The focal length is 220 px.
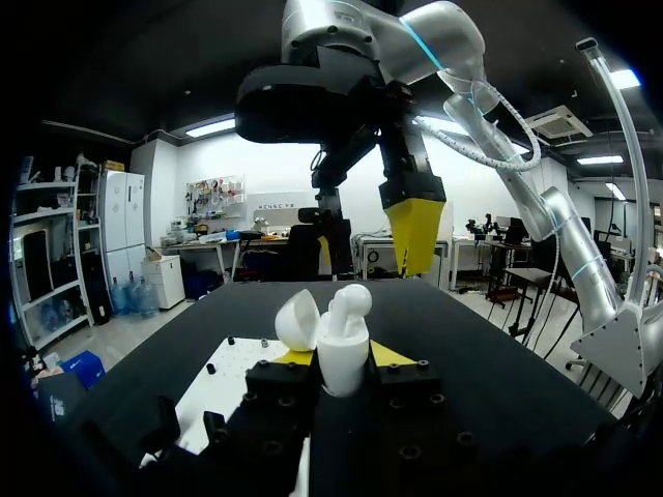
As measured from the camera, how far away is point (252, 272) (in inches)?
101.45

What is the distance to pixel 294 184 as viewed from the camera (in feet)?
9.786

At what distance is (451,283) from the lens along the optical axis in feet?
9.450

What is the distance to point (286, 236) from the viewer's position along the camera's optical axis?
2.604 m

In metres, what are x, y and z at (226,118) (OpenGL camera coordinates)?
(-1.700, 2.011, -2.253)

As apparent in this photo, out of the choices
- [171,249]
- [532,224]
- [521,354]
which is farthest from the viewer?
[171,249]

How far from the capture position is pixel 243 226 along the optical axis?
3.008m

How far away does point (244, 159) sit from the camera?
286.7cm

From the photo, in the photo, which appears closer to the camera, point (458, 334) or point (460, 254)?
point (458, 334)

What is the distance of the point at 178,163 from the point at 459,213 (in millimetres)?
4936

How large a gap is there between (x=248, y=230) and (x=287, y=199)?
0.720 m

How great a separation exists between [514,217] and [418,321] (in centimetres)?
403.4

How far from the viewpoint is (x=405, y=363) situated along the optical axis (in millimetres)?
82

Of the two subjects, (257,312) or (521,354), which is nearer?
(521,354)

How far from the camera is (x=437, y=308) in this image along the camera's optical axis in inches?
18.81

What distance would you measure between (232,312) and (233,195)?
3.080m

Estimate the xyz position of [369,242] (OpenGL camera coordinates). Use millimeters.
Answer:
(239, 192, -2317)
